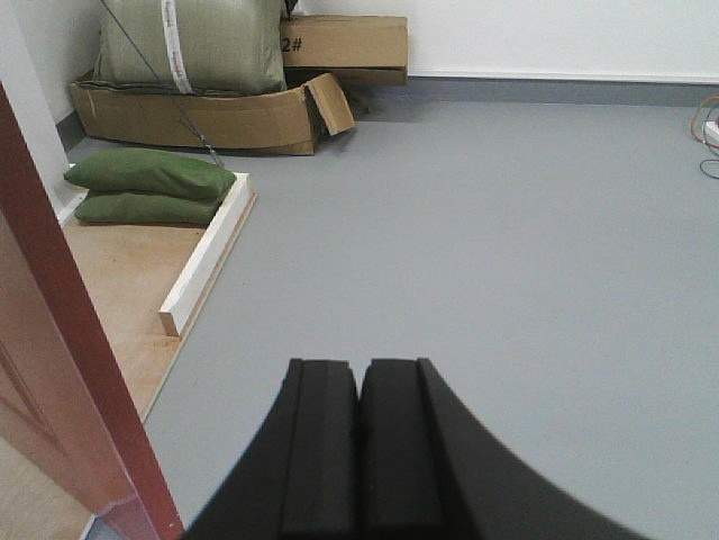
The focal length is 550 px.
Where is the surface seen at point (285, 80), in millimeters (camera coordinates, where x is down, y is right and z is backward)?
(-681, -289, -2217)

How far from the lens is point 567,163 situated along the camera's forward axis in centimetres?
204.4

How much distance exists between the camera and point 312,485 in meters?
0.09

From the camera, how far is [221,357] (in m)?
1.33

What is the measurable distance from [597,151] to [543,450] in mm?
1375

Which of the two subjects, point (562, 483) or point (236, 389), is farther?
point (236, 389)

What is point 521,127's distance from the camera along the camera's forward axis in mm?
2285

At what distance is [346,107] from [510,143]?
2.186 feet

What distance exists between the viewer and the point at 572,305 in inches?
57.10

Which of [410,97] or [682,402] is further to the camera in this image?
[410,97]

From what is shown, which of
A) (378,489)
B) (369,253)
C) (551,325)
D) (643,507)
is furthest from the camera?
(369,253)

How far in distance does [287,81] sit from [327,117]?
0.30 m

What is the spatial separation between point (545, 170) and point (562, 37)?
67.7 centimetres

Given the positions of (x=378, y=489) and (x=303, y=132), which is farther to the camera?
(x=303, y=132)

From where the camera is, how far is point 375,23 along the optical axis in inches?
86.20

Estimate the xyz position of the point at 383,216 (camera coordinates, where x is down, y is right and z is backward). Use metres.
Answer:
(-0.113, 0.081, -1.796)

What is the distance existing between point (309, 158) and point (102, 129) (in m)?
0.84

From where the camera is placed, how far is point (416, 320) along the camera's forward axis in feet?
4.64

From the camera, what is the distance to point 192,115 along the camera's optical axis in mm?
2053

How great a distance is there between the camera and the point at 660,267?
5.140 ft

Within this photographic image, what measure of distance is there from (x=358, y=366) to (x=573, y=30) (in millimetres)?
1773

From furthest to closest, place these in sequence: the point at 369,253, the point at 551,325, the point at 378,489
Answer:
the point at 369,253 → the point at 551,325 → the point at 378,489

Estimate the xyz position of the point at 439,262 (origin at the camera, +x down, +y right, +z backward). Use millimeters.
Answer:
(33, 235, -1603)
